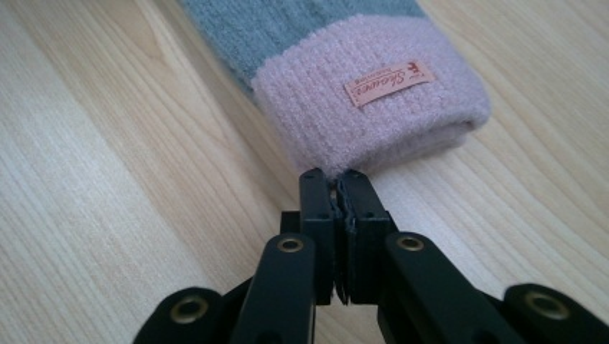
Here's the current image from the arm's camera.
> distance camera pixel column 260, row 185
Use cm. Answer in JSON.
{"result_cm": 13.1}
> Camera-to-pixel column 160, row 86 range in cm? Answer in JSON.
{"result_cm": 13.8}
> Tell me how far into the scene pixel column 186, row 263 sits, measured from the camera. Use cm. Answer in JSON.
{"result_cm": 11.8}
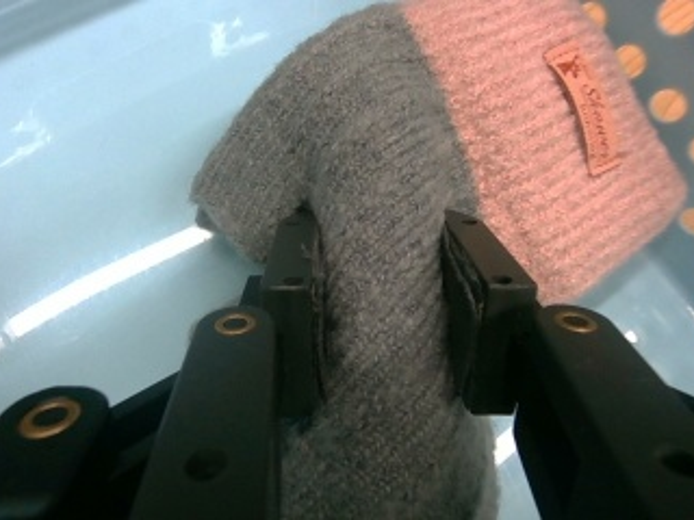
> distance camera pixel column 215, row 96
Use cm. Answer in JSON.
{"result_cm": 15.0}
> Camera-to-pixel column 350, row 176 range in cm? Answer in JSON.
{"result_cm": 9.6}
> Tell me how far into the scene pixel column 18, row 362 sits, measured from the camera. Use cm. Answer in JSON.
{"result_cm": 12.3}
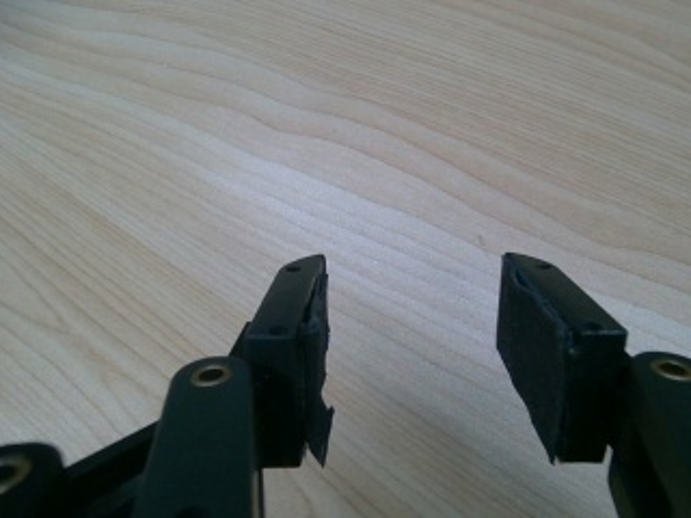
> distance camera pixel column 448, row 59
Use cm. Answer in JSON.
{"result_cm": 21.0}
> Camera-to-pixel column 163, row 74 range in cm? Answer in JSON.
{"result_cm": 22.0}
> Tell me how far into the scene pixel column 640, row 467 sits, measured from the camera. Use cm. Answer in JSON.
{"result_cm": 6.0}
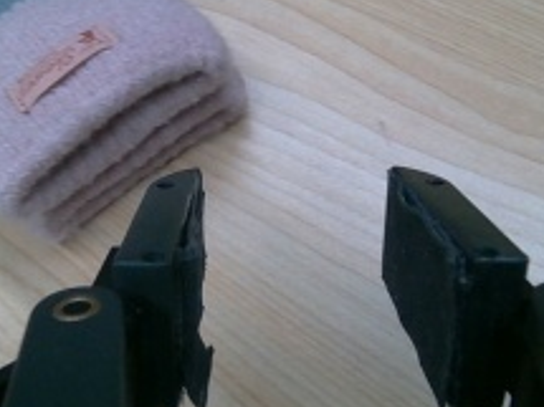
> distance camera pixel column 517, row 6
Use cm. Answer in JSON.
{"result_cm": 19.6}
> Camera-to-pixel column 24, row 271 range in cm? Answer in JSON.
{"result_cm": 16.0}
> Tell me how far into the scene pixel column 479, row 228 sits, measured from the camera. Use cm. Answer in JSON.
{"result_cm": 7.8}
